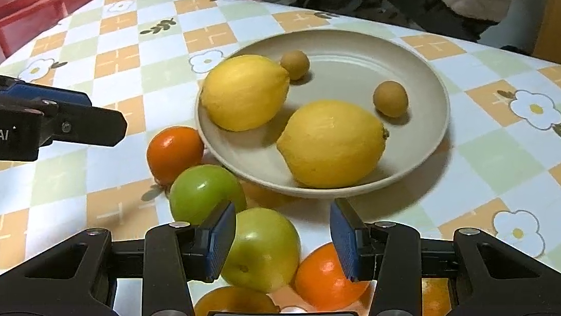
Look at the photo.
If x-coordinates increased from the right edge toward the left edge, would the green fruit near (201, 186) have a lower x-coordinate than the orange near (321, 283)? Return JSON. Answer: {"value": "no"}
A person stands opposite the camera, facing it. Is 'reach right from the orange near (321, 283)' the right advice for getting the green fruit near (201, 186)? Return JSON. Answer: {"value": "yes"}
